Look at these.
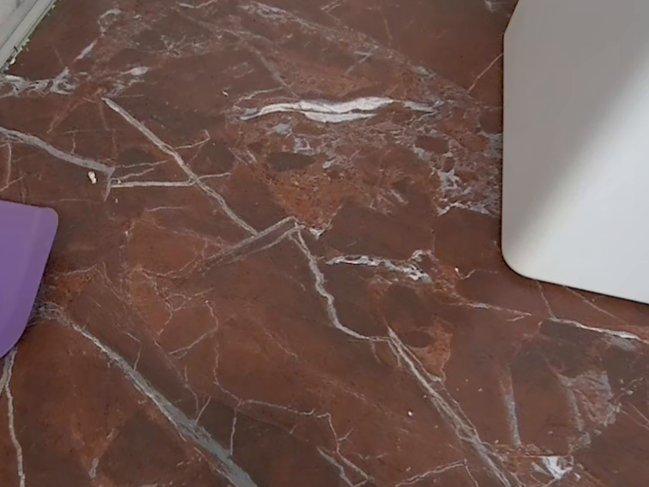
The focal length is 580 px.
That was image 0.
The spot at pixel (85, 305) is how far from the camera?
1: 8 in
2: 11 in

2

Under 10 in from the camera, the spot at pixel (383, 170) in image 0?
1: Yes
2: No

2

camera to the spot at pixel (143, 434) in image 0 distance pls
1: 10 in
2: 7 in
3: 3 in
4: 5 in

1

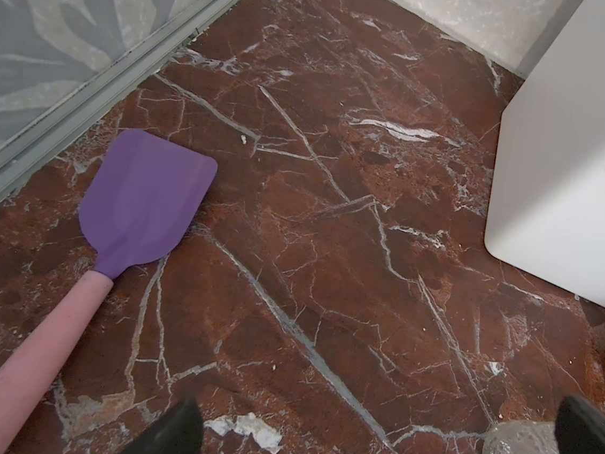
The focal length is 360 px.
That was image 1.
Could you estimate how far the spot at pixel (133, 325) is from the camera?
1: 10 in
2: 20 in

1

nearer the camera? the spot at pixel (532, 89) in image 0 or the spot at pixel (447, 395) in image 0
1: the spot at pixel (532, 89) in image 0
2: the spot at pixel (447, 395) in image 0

2

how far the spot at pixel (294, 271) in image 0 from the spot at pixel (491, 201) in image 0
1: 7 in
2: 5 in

2

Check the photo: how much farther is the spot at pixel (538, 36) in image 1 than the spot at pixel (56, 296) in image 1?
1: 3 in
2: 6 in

2

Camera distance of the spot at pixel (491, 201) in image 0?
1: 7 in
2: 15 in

2

